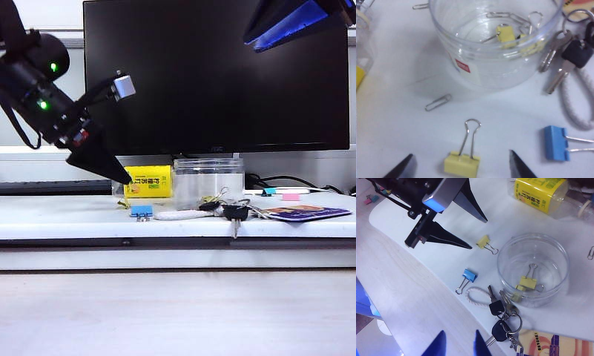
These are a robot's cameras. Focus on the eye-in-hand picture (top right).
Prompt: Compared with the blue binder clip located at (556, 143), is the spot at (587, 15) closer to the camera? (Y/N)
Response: N

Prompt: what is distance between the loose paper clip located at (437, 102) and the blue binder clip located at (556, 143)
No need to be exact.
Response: The distance is about 0.11 m.

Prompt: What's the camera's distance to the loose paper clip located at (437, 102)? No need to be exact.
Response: Maybe 0.17 m.

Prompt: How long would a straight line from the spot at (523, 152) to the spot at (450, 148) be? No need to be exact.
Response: Approximately 0.06 m.

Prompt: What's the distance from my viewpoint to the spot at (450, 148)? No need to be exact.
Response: 0.15 m from the camera.

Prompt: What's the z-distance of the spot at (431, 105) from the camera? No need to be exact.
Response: Its depth is about 0.17 m.

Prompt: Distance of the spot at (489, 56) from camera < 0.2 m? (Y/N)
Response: Y

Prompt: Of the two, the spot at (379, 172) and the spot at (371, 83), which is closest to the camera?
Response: The spot at (379, 172) is nearer the lens.

